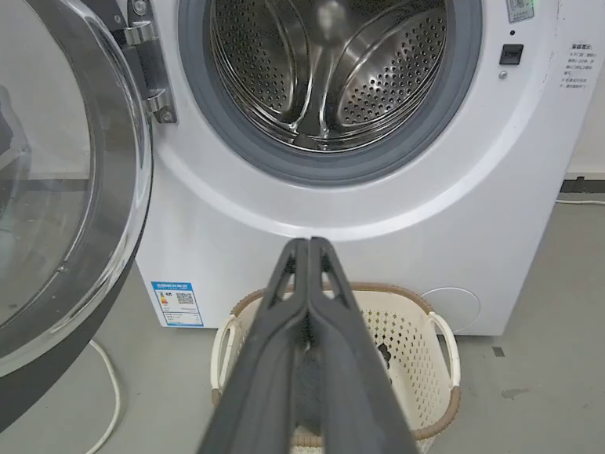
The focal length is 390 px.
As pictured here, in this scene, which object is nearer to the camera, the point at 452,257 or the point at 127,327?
the point at 452,257

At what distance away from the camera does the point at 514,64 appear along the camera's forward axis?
0.410 m

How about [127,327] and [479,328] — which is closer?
[479,328]

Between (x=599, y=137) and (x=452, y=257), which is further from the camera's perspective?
(x=599, y=137)

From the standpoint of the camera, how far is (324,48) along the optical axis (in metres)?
0.754

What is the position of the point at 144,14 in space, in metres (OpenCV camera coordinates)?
(-0.172, -0.231, 0.417)

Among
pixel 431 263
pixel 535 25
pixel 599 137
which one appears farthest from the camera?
pixel 599 137

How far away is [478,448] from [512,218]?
1.071 feet

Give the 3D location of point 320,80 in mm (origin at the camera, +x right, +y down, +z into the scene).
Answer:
(37, -303, 790)

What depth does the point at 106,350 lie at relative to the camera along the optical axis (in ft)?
2.293

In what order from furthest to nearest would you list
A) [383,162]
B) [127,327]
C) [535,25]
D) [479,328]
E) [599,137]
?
[599,137] → [127,327] → [479,328] → [383,162] → [535,25]

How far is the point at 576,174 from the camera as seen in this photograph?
1011mm

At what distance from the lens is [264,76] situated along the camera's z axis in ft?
2.503

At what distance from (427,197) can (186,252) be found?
1.186 ft

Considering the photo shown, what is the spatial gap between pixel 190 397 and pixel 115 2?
1.796 ft

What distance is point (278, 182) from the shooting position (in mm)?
527

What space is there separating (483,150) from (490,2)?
16.5 centimetres

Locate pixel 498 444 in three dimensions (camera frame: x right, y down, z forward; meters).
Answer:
(0.277, 0.310, 0.523)

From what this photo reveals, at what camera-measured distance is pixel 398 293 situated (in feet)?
1.877

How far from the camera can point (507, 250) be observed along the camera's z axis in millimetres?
530

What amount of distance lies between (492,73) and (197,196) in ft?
1.302

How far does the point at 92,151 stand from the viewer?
352 millimetres

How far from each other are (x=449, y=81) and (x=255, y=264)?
0.366 m
